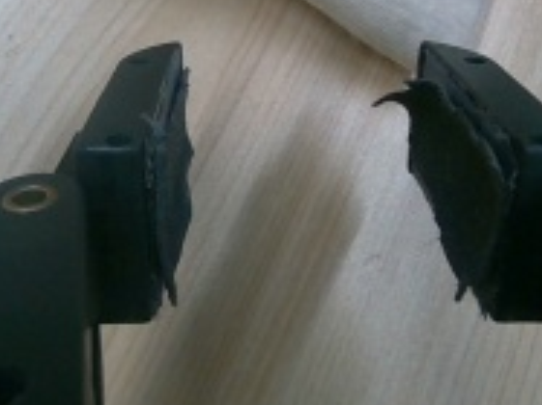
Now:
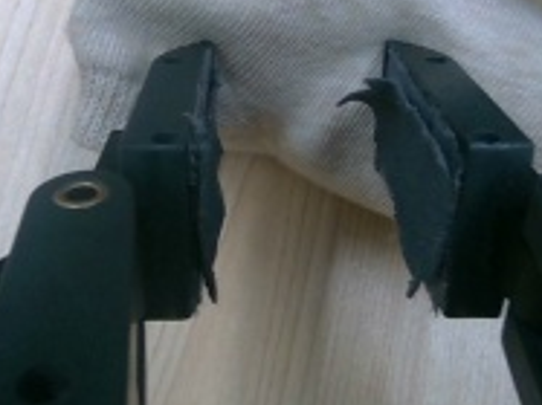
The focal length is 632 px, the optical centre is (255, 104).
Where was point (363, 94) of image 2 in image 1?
on the gripper
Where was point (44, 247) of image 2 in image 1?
on the gripper
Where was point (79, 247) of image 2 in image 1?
on the gripper
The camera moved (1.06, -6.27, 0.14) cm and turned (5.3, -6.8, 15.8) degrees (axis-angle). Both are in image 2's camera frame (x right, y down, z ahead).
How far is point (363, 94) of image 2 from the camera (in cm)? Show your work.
In image 1: it moves with the camera, so can't triangulate
Depth by eye ≈ 9.3 cm
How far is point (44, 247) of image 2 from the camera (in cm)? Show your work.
In image 1: it moves with the camera, so can't triangulate
Depth by eye ≈ 6.1 cm
